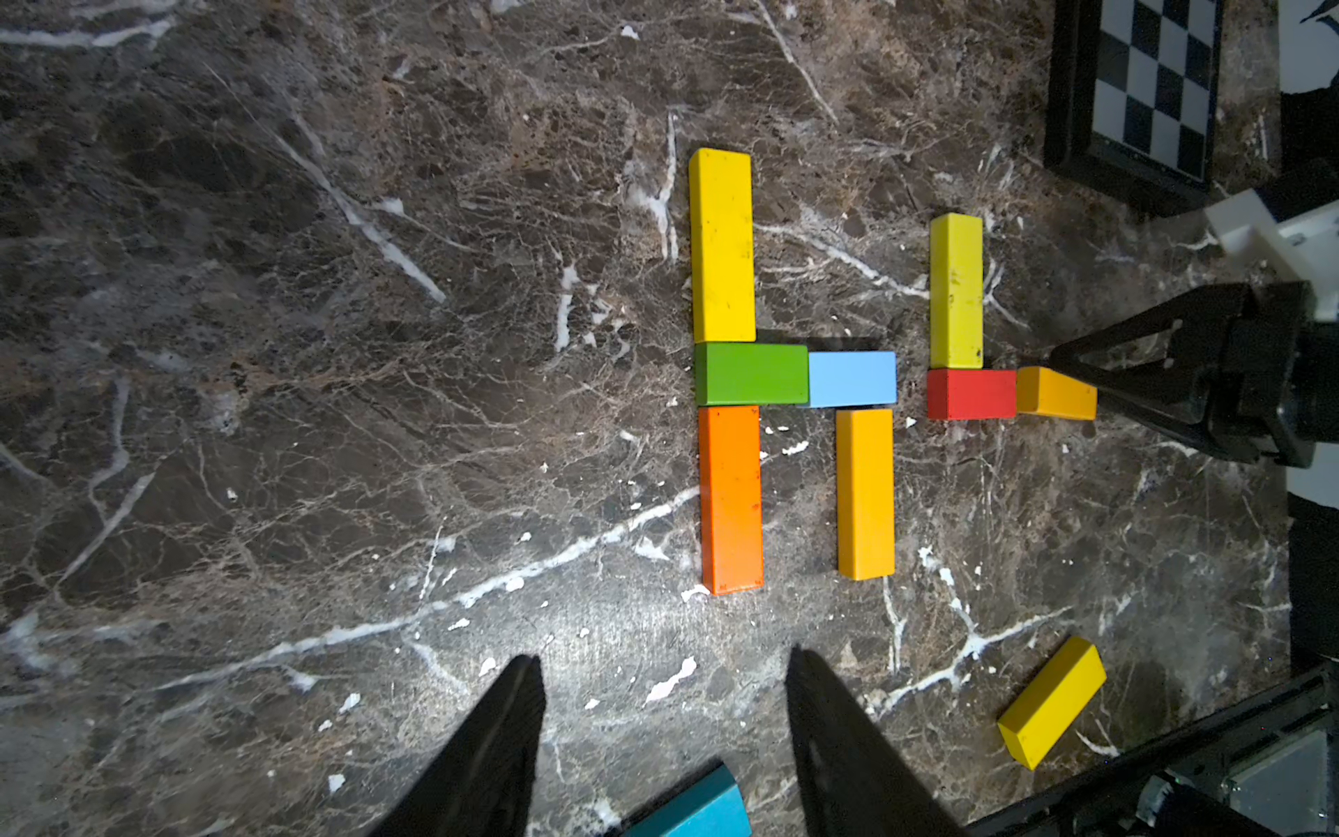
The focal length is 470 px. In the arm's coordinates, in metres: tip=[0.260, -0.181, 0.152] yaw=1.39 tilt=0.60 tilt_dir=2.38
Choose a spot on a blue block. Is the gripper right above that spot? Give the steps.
Blue block: pixel (853, 379)
Where the gripper would land: (558, 527)
Offset right in the image ≈ 0.160 m
Offset up in the image ≈ 0.069 m
Image right, in the arm's axes = (cos(yaw), sin(yaw)) = (cos(1.39), sin(1.39)) = (0.180, 0.984)
Image up, in the arm's axes = (-sin(yaw), cos(yaw)) = (-0.984, 0.180)
Move = offset right × image right + offset up × image up = 0.160 × (0.180, 0.984) + 0.069 × (-0.984, 0.180) = (-0.039, 0.170) m
New position = tip + move = (0.260, -0.181) + (-0.039, 0.170) = (0.221, -0.011) m
Length of the move = √((-0.039)² + 0.170²) = 0.174 m
Lined up (within 0.02 m)? 0.174 ≥ 0.02, so no
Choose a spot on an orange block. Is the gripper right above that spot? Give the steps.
Orange block: pixel (727, 425)
Where the gripper would land: (558, 527)
Offset right in the image ≈ 0.082 m
Offset up in the image ≈ 0.046 m
Image right, in the arm's axes = (cos(yaw), sin(yaw)) = (cos(1.39), sin(1.39)) = (0.180, 0.984)
Image up, in the arm's axes = (-sin(yaw), cos(yaw)) = (-0.984, 0.180)
Move = offset right × image right + offset up × image up = 0.082 × (0.180, 0.984) + 0.046 × (-0.984, 0.180) = (-0.031, 0.089) m
New position = tip + move = (0.260, -0.181) + (-0.031, 0.089) = (0.229, -0.092) m
Length of the move = √((-0.031)² + 0.089²) = 0.094 m
Lined up (within 0.02 m)? 0.094 ≥ 0.02, so no
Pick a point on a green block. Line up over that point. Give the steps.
Green block: pixel (746, 373)
Where the gripper would land: (558, 527)
Offset right in the image ≈ 0.092 m
Offset up in the image ≈ 0.070 m
Image right, in the arm's axes = (cos(yaw), sin(yaw)) = (cos(1.39), sin(1.39)) = (0.180, 0.984)
Image up, in the arm's axes = (-sin(yaw), cos(yaw)) = (-0.984, 0.180)
Move = offset right × image right + offset up × image up = 0.092 × (0.180, 0.984) + 0.070 × (-0.984, 0.180) = (-0.052, 0.103) m
New position = tip + move = (0.260, -0.181) + (-0.052, 0.103) = (0.208, -0.078) m
Length of the move = √((-0.052)² + 0.103²) = 0.115 m
Lined up to begin with (within 0.02 m)? 0.115 ≥ 0.02, so no
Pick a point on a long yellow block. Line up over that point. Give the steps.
Long yellow block: pixel (1034, 722)
Where the gripper would land: (558, 527)
Offset right in the image ≈ 0.310 m
Offset up in the image ≈ -0.142 m
Image right, in the arm's axes = (cos(yaw), sin(yaw)) = (cos(1.39), sin(1.39)) = (0.180, 0.984)
Image up, in the arm's axes = (-sin(yaw), cos(yaw)) = (-0.984, 0.180)
Move = offset right × image right + offset up × image up = 0.310 × (0.180, 0.984) + (-0.142) × (-0.984, 0.180) = (0.196, 0.279) m
New position = tip + move = (0.260, -0.181) + (0.196, 0.279) = (0.456, 0.098) m
Length of the move = √(0.196² + 0.279²) = 0.341 m
Lined up to begin with (within 0.02 m)? 0.341 ≥ 0.02, so no
